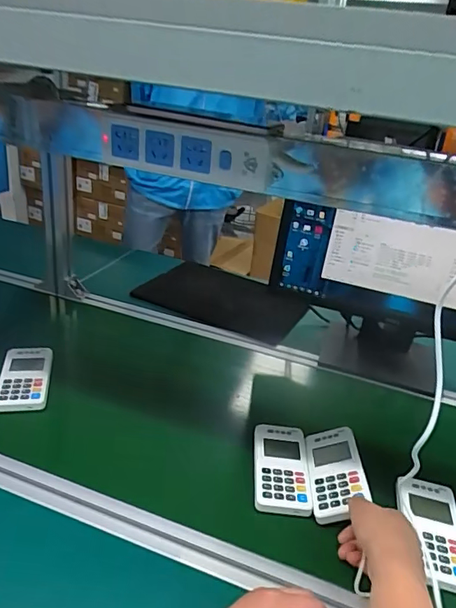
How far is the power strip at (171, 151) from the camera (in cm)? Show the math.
Endpoints: (101, 138), (268, 166)
True size ≈ 17.7 cm
Apparent size = sqrt((268 - 101)^2 + (166 - 138)^2) = 169 px
Focal length ≈ 470 px
Depth = focal length * true size / apparent size = 470 * 17.7 / 169 = 49.2 cm
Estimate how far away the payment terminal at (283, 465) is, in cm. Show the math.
Endpoints: (282, 426), (281, 514)
True size ≈ 11.7 cm
Apparent size = sqrt((282 - 281)^2 + (514 - 426)^2) = 88 px
Depth = focal length * true size / apparent size = 470 * 11.7 / 88 = 62.5 cm
